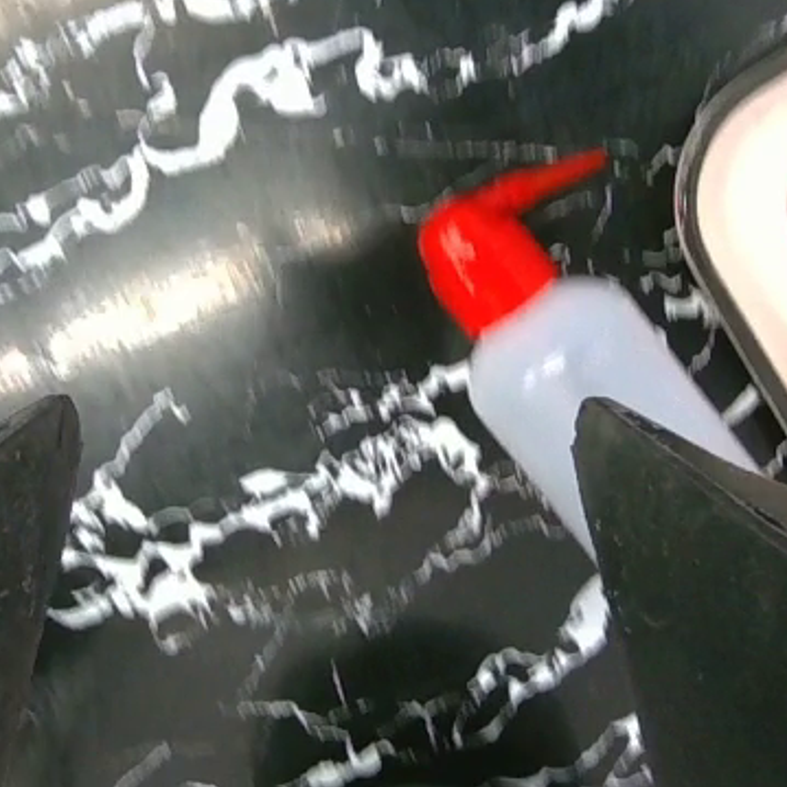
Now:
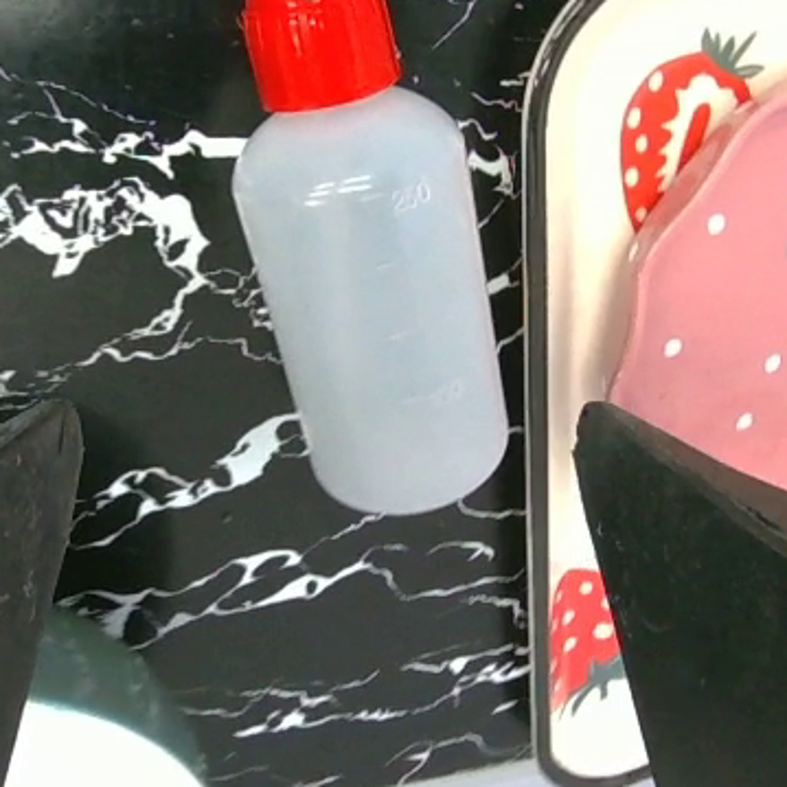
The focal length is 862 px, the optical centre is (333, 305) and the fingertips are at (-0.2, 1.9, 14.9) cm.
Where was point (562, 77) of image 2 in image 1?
[705, 213]
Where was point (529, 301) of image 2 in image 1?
[778, 409]
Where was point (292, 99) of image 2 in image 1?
[481, 321]
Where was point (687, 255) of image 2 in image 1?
out of view
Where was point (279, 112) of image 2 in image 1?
[479, 333]
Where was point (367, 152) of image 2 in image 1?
[553, 335]
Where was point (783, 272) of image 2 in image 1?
out of view
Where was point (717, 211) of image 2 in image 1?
out of view
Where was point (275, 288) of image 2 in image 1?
[530, 465]
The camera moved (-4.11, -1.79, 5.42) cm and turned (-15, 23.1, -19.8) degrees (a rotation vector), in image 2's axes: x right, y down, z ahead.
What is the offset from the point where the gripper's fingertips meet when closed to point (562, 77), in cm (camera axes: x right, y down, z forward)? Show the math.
Match in image 1: (705, 213)
Lens distortion: small
Without the rotation = (705, 213) rotated by (15, -23.1, 19.8) degrees = (396, 65)
Shift in x = 396 − 562 = -166 px
Pixels from centre = 396 − 333 = 63 px
Depth = (focal length × move right − pixels from centre × move ahead) / shift = (862 × (-4.11) − 63 × 5.42) / (-166) = (-3542.82 − 341.46) / (-166) = -3884.28 / (-166) = 23.4 cm
Right of the camera = (x − centre x) × depth / focal length = (562 − 333) × 23.4 / 862 = 6.2 cm
Down from the camera = (y − centre y) × depth / focal length = (77 − 305) × 23.4 / 862 = -6.2 cm
Offset = (right, down, depth) − fingertips = (6.2, -6.2, 23.4) − (-0.2, 1.9, 14.9) = (6.4, -8.1, 8.5) cm
If I closed now, would that point be between the fingertips? no
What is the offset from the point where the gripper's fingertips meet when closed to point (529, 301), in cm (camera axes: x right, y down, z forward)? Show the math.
Match in image 1: (778, 409)
Lens distortion: small
Without the rotation = (778, 409) rotated by (15, -23.1, 19.8) degrees = (382, 257)
Shift in x = 382 − 529 = -147 px
Pixels from centre = 382 − 333 = 49 px
Depth = (focal length × move right − pixels from centre × move ahead) / shift = (862 × (-4.11) − 49 × 5.42) / (-147) = (-3542.82 − 265.58) / (-147) = -3808.4 / (-147) = 25.9 cm
Right of the camera = (x − centre x) × depth / focal length = (529 − 333) × 25.9 / 862 = 5.9 cm
Down from the camera = (y − centre y) × depth / focal length = (301 − 305) × 25.9 / 862 = -0.1 cm
Offset = (right, down, depth) − fingertips = (5.9, -0.1, 25.9) − (-0.2, 1.9, 14.9) = (6.1, -2.0, 11.0) cm
If I closed now, would that point be between the fingertips? no
